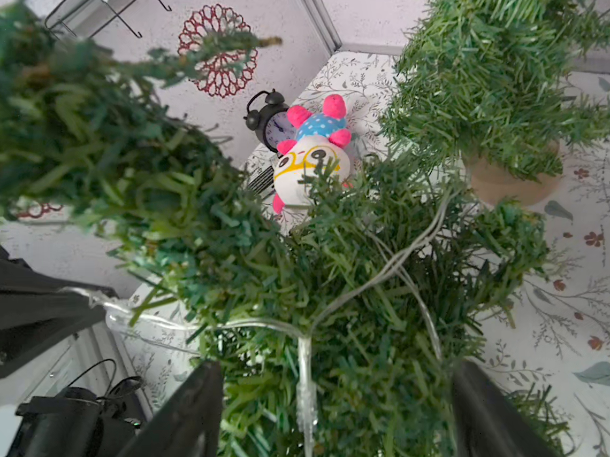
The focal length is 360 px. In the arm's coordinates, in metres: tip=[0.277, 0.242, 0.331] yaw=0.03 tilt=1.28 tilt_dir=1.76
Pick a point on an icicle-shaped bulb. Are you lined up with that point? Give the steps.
Icicle-shaped bulb: pixel (306, 398)
Going straight down, the gripper lands at: (396, 422)
Error right in the picture ≈ -0.026 m
Error up in the picture ≈ 0.005 m
Picture right, in the arm's axes = (cos(yaw), sin(yaw)) = (cos(0.03), sin(0.03)) = (1.000, 0.030)
Picture up, in the arm's axes = (-sin(yaw), cos(yaw)) = (-0.030, 1.000)
Move = error right × picture right + error up × picture up = -0.026 × (1.000, 0.030) + 0.005 × (-0.030, 1.000) = (-0.026, 0.004) m
Target = tip + move = (0.277, 0.242) + (-0.026, 0.004) = (0.251, 0.246) m
Distance to move = √((-0.026)² + 0.004²) = 0.026 m
Lined up (within 0.02 m)? 0.026 ≥ 0.02, so no
